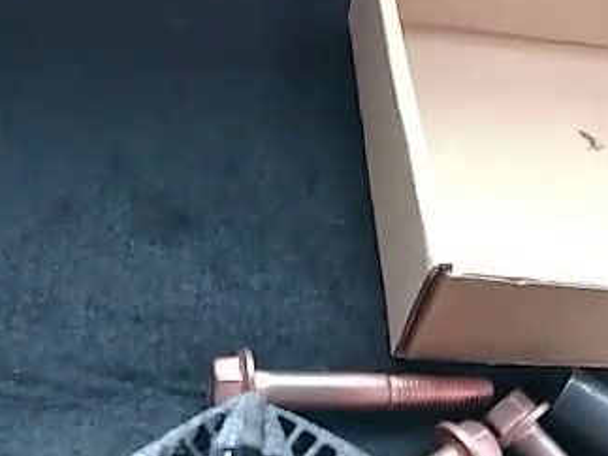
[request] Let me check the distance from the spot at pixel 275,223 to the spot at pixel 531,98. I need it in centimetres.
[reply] About 11.0 cm, straight-line.
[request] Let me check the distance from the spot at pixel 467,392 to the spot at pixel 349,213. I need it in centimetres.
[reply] About 6.6 cm, straight-line.
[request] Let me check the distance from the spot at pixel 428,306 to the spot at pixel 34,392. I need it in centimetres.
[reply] About 9.4 cm, straight-line.
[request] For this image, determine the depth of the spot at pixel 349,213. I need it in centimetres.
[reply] Somewhere near 25.0 cm.
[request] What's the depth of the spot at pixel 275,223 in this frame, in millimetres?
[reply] The spot at pixel 275,223 sits about 243 mm away.
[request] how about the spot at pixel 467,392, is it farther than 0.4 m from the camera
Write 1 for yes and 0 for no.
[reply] 0
